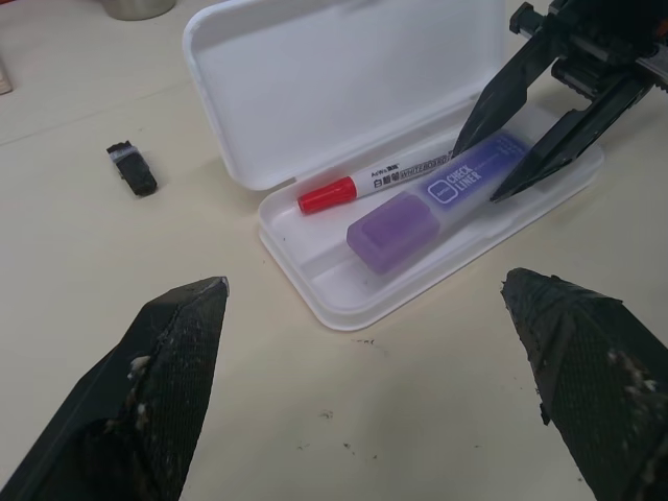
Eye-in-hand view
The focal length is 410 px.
Where along the depth axis is the purple highlighter, counting from the camera?
(A) 19 centimeters
(B) 41 centimeters
Answer: A
Width across the purple highlighter, please. Roughly is fine.
Answer: 3 centimeters.
